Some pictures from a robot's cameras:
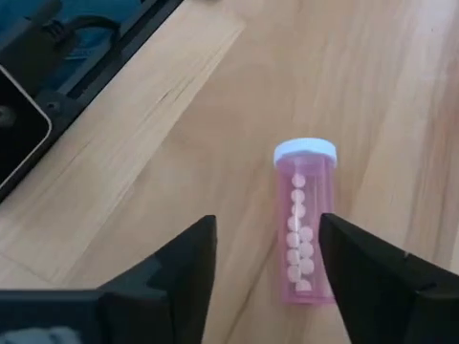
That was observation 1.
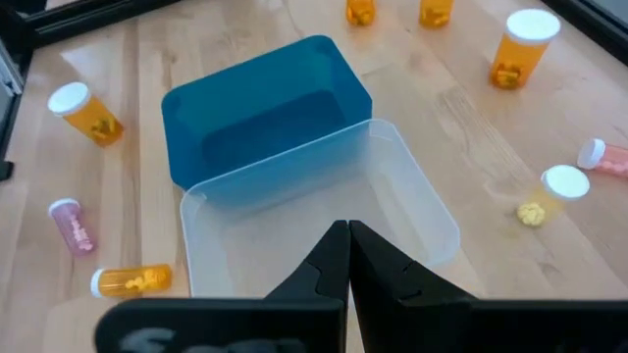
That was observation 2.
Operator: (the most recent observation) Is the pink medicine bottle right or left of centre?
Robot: Left.
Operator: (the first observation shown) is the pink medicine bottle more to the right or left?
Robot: Right.
